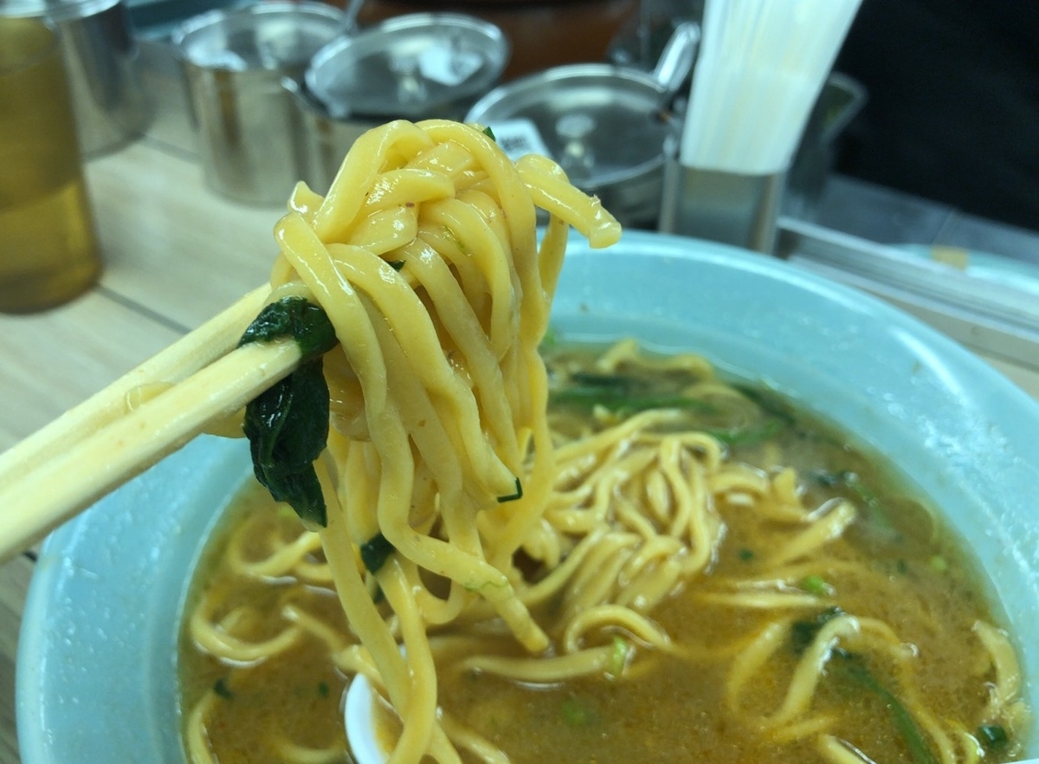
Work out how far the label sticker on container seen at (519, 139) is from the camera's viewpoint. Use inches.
19.0 inches
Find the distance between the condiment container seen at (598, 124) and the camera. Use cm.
50.0 centimeters
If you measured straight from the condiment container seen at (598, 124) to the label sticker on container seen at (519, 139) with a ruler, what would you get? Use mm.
39 millimeters
